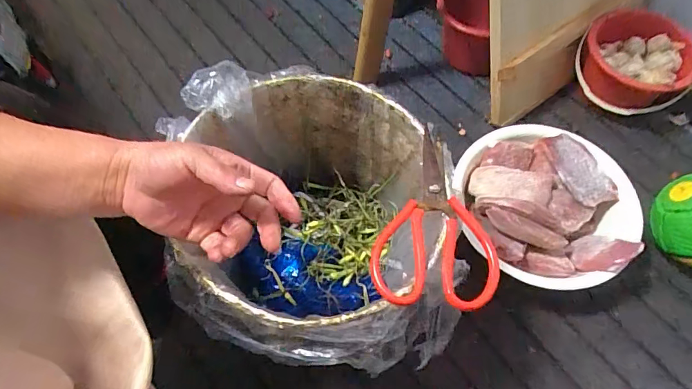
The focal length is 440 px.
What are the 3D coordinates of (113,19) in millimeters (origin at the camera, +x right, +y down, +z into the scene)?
(-507, -381, 973)

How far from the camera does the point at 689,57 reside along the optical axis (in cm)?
81.8

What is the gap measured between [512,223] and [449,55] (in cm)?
41.5

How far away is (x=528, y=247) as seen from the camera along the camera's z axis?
0.730 meters

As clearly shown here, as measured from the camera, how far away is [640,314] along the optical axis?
0.723 meters

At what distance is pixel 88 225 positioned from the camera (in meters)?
0.393

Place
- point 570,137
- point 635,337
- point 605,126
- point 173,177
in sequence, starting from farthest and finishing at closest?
1. point 605,126
2. point 570,137
3. point 635,337
4. point 173,177

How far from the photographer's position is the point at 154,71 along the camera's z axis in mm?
966

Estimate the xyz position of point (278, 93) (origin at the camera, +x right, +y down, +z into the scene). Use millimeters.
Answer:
(-85, -128, 563)

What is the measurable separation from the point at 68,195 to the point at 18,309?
0.120 meters

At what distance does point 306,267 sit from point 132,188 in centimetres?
29.2

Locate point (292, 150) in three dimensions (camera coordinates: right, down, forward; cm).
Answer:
(-8.0, -6.5, 66.0)

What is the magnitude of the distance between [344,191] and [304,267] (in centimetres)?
17.1

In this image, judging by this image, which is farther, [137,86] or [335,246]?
[137,86]

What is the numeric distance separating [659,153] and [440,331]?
0.711 meters

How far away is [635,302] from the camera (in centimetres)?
72.8

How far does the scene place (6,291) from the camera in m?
0.357

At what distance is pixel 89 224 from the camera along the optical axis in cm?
39.2

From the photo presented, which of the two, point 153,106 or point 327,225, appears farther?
point 153,106

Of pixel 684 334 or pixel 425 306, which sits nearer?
pixel 425 306

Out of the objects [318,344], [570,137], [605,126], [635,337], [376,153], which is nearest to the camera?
[318,344]

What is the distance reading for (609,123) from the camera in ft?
3.065

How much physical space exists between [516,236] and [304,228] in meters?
0.349
